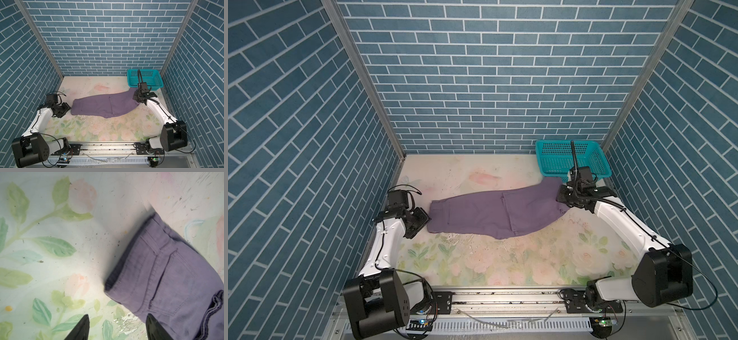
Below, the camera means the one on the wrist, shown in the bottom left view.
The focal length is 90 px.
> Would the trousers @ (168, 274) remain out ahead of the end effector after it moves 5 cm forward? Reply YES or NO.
YES
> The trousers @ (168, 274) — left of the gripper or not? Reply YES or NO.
NO
